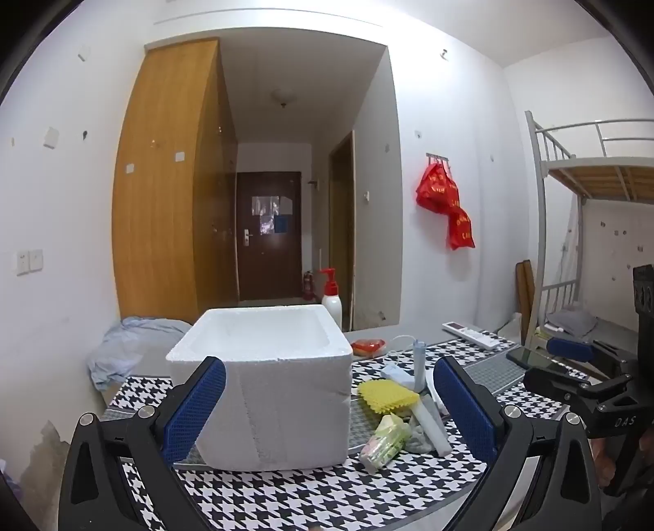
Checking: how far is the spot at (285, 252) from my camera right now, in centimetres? About 393.2 cm.
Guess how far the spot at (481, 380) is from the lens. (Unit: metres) About 0.400 m.
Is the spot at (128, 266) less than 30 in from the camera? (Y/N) N.
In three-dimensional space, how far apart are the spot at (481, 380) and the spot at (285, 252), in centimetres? About 373.2 cm.
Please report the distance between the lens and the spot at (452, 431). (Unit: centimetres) About 28.7 cm.
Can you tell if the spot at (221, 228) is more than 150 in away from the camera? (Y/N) N.
